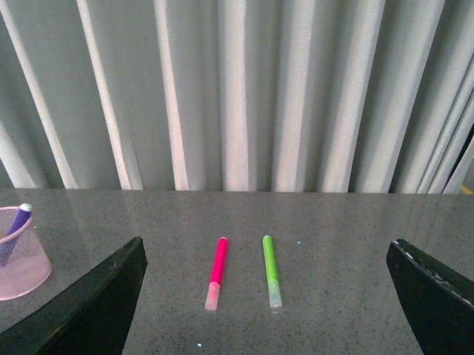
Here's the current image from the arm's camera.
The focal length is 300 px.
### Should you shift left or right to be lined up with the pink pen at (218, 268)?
left

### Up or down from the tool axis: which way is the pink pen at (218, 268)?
down

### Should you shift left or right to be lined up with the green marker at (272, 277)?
right

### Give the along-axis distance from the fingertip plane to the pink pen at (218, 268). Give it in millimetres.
239

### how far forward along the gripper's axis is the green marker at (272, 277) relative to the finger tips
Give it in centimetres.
22.1

